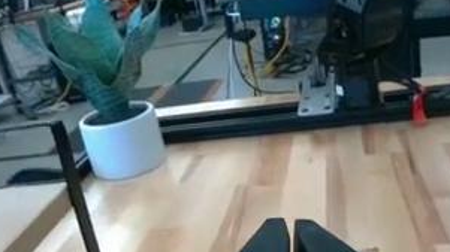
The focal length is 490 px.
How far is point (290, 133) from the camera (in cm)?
65.7
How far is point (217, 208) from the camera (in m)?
0.503
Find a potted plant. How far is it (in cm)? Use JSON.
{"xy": [97, 58], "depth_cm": 57.4}
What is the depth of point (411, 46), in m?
1.019
